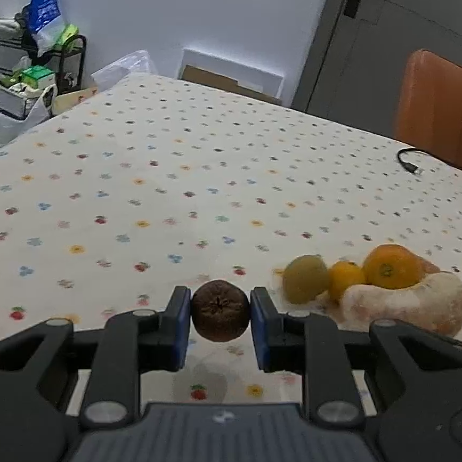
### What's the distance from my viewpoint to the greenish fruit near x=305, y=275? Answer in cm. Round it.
21

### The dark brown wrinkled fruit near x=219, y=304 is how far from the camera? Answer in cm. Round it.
14

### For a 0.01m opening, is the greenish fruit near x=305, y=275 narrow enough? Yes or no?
no

